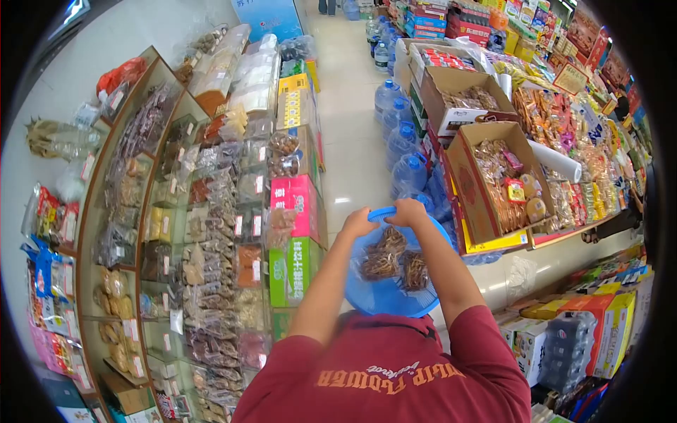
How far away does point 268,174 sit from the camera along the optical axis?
1.05m

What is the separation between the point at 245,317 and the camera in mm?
877

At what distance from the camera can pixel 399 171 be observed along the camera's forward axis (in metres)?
1.33

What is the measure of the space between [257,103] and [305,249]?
103.6cm

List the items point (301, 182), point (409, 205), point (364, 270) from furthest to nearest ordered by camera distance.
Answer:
1. point (301, 182)
2. point (364, 270)
3. point (409, 205)

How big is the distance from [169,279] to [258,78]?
1.51 m

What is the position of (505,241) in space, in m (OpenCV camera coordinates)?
(0.851, 0.119, 0.787)

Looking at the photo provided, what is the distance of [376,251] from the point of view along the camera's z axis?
0.69 m

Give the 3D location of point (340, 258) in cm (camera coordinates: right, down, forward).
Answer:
(2.6, 10.2, 52.5)

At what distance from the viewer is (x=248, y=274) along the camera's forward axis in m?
0.91

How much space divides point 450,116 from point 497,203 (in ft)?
1.37

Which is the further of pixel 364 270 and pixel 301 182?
pixel 301 182

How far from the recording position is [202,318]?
2.524 ft

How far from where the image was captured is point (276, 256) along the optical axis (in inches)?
37.70

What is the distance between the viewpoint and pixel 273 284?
929mm

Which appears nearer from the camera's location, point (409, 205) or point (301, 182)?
point (409, 205)

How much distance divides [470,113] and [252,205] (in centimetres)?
110.7

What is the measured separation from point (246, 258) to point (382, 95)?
1.59 meters

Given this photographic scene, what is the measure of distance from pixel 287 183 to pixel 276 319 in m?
0.67

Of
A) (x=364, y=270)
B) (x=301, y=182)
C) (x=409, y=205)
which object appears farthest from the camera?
(x=301, y=182)

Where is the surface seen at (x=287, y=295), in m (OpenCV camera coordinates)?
(-0.185, 0.346, 0.900)

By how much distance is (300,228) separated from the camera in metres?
0.98
